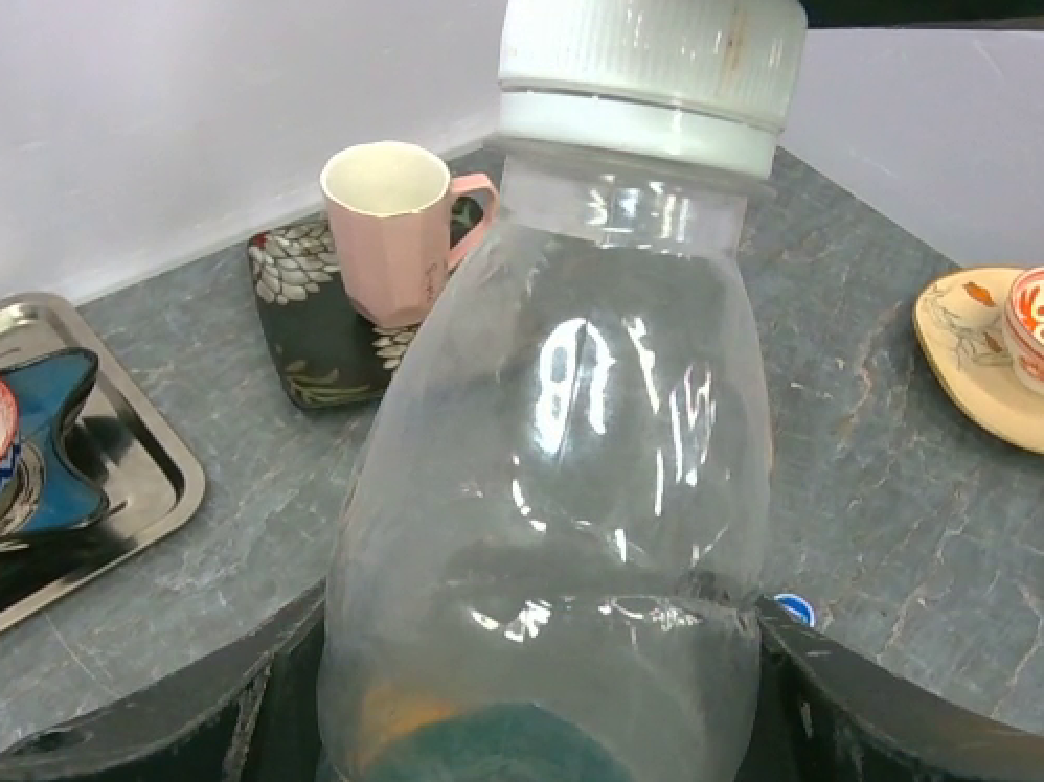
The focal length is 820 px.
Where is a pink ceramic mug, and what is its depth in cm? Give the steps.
Position in the image: (392, 193)
Edges: (345, 281), (436, 158)
Size in pixels = √((436 − 345)² + (281 − 158)²) = 153 px
Real size ≈ 10.4 cm
Depth = focal length × real size / size in pixels = 820 × 10.4 / 153 = 55.7 cm
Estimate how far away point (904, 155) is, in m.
0.756
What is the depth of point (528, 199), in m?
0.085
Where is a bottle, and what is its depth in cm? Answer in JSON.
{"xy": [540, 674], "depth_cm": 8.1}
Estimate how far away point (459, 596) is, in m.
0.083
